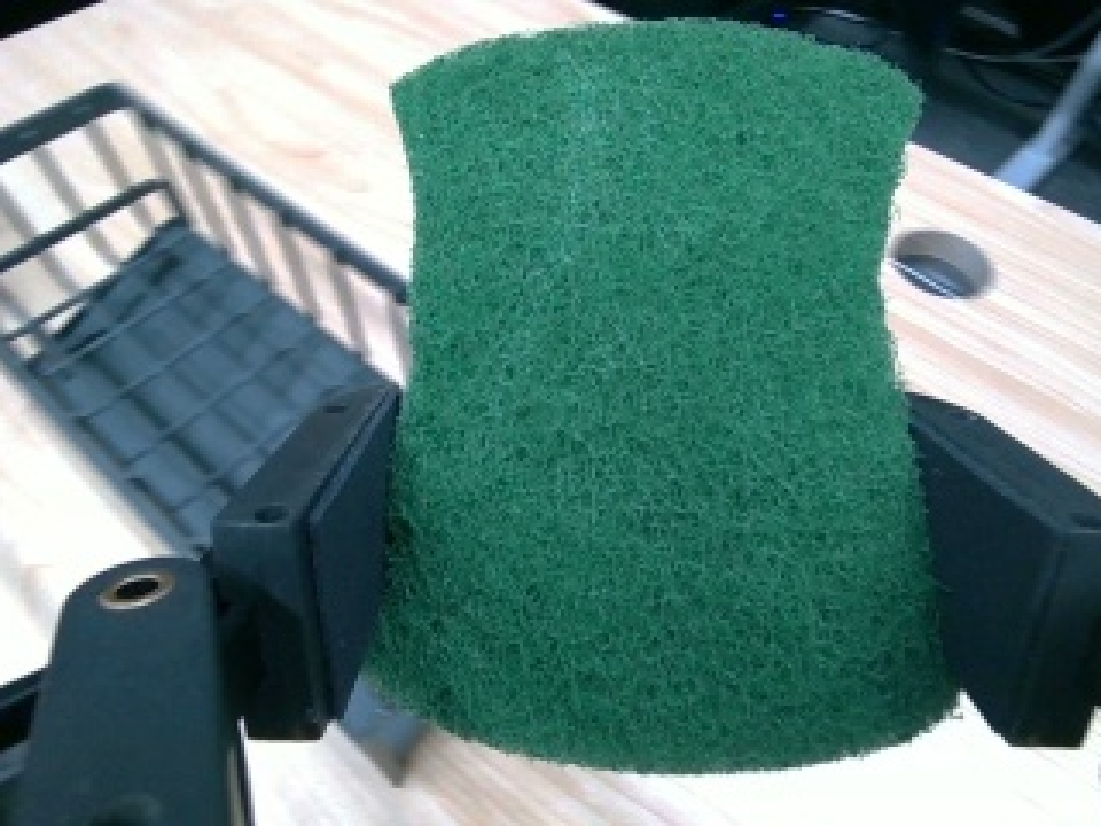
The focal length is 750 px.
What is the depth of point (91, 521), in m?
0.277
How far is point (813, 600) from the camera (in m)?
0.078
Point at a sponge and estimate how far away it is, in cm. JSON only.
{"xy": [658, 614], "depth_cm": 7.7}
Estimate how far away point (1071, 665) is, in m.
0.072
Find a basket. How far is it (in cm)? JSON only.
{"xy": [170, 304], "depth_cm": 29.1}
